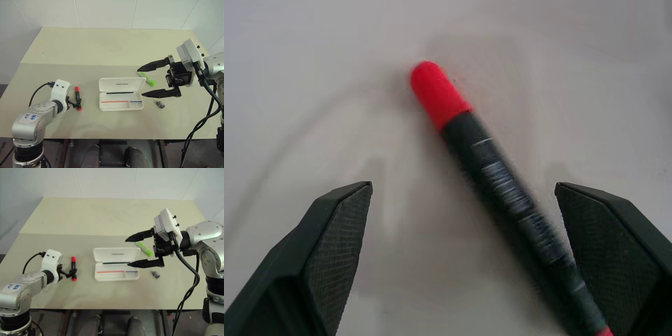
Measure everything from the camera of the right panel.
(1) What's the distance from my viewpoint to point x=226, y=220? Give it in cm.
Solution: About 11.3 centimeters.
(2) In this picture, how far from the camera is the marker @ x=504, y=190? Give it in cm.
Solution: It's about 10.2 centimeters away.
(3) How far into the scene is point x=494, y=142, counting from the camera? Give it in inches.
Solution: That's 4.8 inches.
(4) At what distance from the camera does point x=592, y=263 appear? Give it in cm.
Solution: The camera is 7.8 centimeters from point x=592, y=263.
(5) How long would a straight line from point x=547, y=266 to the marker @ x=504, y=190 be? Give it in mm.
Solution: Approximately 31 millimeters.
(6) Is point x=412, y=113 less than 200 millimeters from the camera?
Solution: yes
